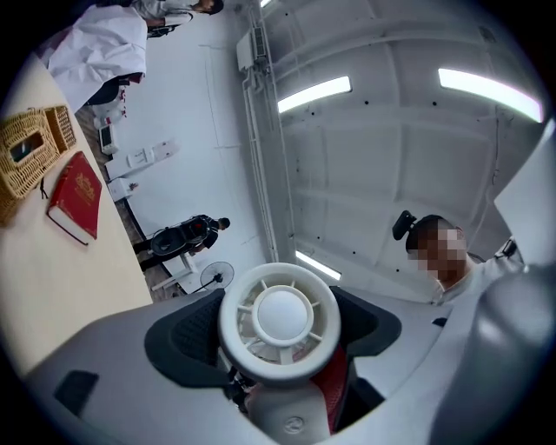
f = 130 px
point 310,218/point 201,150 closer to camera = Point 201,150
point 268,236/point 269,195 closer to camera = Point 269,195
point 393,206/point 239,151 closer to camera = Point 393,206
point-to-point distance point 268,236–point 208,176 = 2.26 metres
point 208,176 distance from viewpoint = 2.52 metres
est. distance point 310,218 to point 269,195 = 1.35 metres
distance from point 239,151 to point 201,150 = 0.89 metres
